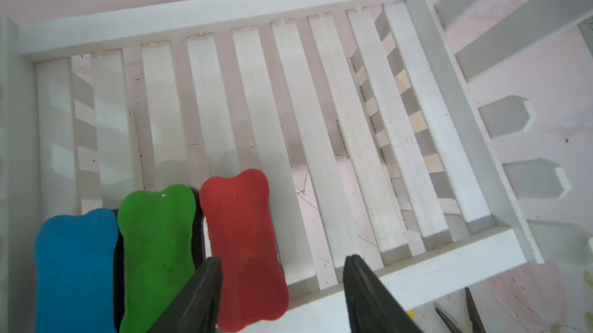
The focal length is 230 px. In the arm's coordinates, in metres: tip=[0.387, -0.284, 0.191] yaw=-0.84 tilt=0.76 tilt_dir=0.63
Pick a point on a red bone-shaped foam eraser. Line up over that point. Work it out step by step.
Red bone-shaped foam eraser: at (243, 247)
Where the gripper would land: (279, 258)
Error right in the image ≈ -0.018 m
Error up in the image ≈ 0.005 m
Image right, in the arm's axes = (cos(yaw), sin(yaw)) = (cos(-0.84), sin(-0.84)) = (0.667, -0.745)
Image up, in the arm's axes = (-sin(yaw), cos(yaw)) = (0.745, 0.667)
Move = error right · image right + error up · image up = -0.018 · (0.667, -0.745) + 0.005 · (0.745, 0.667) = (-0.008, 0.017) m
Goal = tip + move = (0.387, -0.284) + (-0.008, 0.017) = (0.379, -0.267) m
Distance to move = √((-0.008)² + 0.017²) = 0.019 m
Lined up already (within 0.02 m)? 0.019 < 0.02, so yes
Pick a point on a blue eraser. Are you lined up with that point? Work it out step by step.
Blue eraser: at (76, 276)
Where the gripper would land: (279, 258)
Error right in the image ≈ -0.095 m
Error up in the image ≈ -0.006 m
Image right, in the arm's axes = (cos(yaw), sin(yaw)) = (cos(-0.84), sin(-0.84)) = (0.667, -0.745)
Image up, in the arm's axes = (-sin(yaw), cos(yaw)) = (0.745, 0.667)
Move = error right · image right + error up · image up = -0.095 · (0.667, -0.745) + (-0.006) · (0.745, 0.667) = (-0.068, 0.067) m
Goal = tip + move = (0.387, -0.284) + (-0.068, 0.067) = (0.319, -0.217) m
Distance to move = √((-0.068)² + 0.067²) = 0.095 m
Lined up (within 0.02 m)? 0.095 ≥ 0.02, so no
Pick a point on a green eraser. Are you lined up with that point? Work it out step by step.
Green eraser: at (156, 259)
Where the gripper would land: (279, 258)
Error right in the image ≈ -0.060 m
Error up in the image ≈ 0.001 m
Image right, in the arm's axes = (cos(yaw), sin(yaw)) = (cos(-0.84), sin(-0.84)) = (0.667, -0.745)
Image up, in the arm's axes = (-sin(yaw), cos(yaw)) = (0.745, 0.667)
Move = error right · image right + error up · image up = -0.060 · (0.667, -0.745) + 0.001 · (0.745, 0.667) = (-0.039, 0.045) m
Goal = tip + move = (0.387, -0.284) + (-0.039, 0.045) = (0.348, -0.239) m
Distance to move = √((-0.039)² + 0.045²) = 0.060 m
Lined up (within 0.02 m)? 0.060 ≥ 0.02, so no
